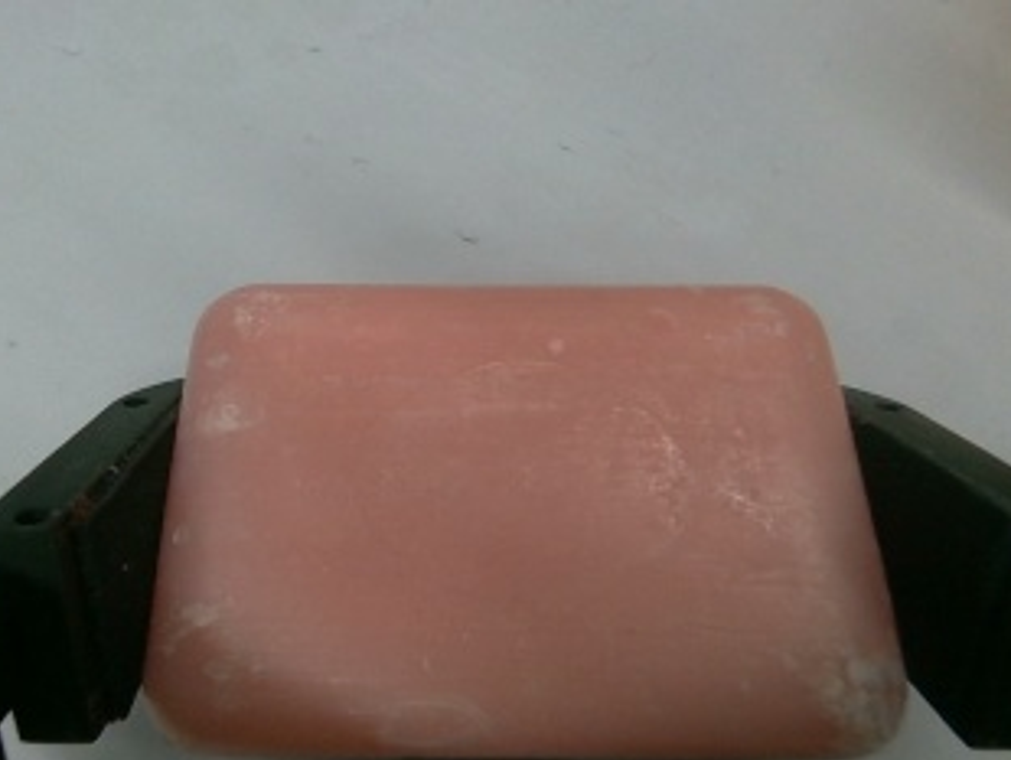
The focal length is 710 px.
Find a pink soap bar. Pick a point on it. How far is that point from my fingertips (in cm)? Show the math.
Where the fingertips would meet: pixel (495, 432), depth ~ 11.2 cm
Pink soap bar: pixel (520, 546), depth ~ 6.9 cm
Ahead = object depth - fingertip depth = 6.9 - 11.2 = -4.3 cm
Right of the fingertips ~ -0.1 cm
Down from the fingertips ~ 0.9 cm
Straight-line distance = sqrt(ahead**2 + right**2 + down**2) = sqrt((-4.3)**2 + (-0.1)**2 + 0.9**2) = 4.4 cm
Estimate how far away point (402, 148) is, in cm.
13.0
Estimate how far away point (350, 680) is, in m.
0.066
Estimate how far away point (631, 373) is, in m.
0.075
